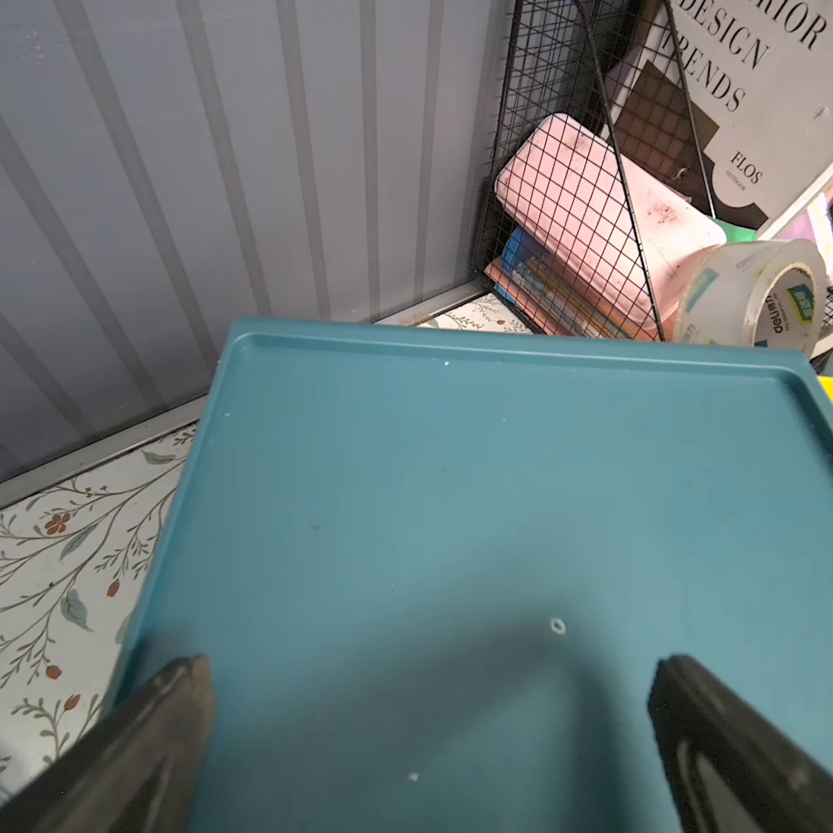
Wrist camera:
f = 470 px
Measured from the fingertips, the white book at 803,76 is 0.395 m away.
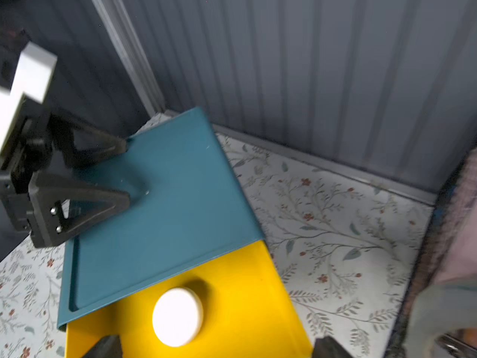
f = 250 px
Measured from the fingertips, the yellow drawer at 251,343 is 0.150 m away.
